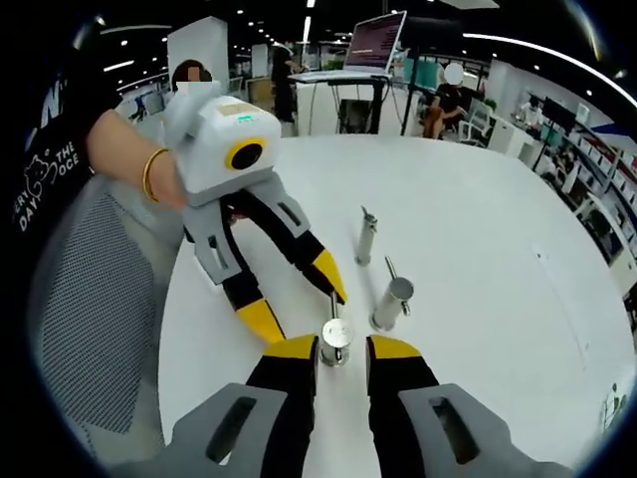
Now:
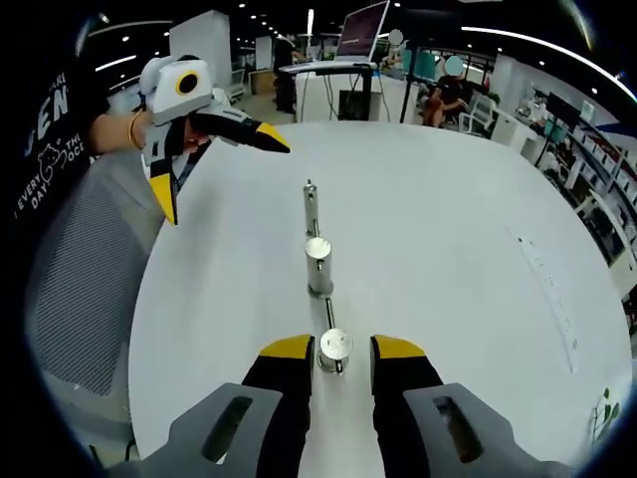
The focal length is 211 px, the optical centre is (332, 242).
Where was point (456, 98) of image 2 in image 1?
[455, 105]
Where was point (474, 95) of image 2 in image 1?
[472, 102]
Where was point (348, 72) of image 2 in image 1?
[362, 83]
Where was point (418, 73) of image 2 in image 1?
[420, 82]
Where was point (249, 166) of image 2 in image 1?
hidden
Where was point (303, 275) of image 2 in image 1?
[359, 309]
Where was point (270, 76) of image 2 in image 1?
[267, 84]
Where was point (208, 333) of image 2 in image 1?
hidden
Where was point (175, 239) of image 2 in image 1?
[197, 267]
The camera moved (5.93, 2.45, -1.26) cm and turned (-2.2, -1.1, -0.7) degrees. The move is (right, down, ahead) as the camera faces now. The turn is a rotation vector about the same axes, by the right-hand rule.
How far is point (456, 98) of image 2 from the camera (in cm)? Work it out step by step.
Match in image 1: (455, 105)
Lens distortion: too large to triangulate
Depth: about 150.2 cm
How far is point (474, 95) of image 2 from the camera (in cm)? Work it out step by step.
Match in image 1: (472, 102)
Lens distortion: too large to triangulate
Depth: about 155.6 cm
